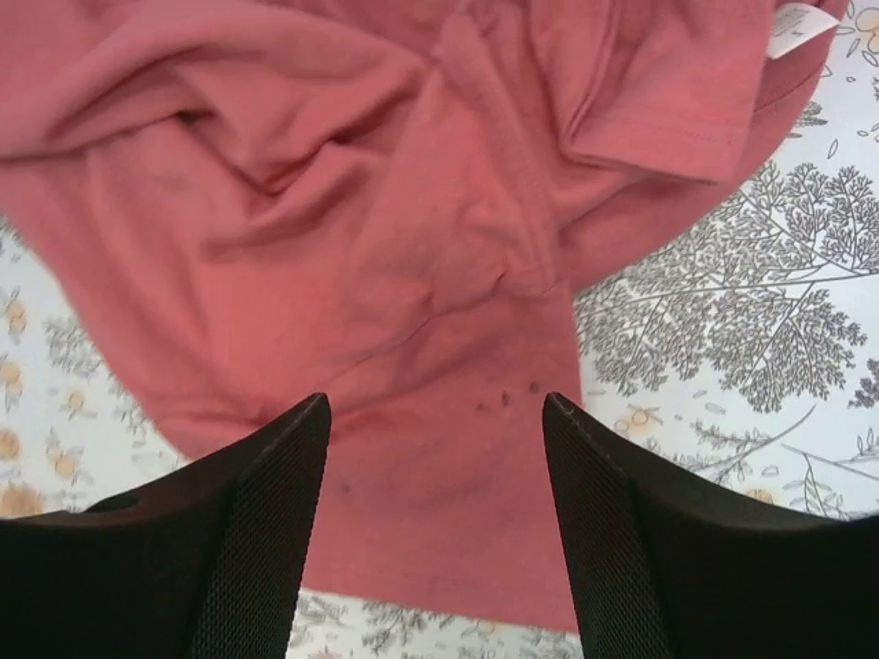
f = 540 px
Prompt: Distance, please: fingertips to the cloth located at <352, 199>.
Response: 12.6 cm

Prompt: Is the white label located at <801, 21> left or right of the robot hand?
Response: right

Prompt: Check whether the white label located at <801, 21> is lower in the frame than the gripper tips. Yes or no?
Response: no

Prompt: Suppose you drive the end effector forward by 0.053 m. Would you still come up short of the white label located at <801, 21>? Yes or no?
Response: yes

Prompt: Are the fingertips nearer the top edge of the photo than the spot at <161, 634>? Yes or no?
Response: yes

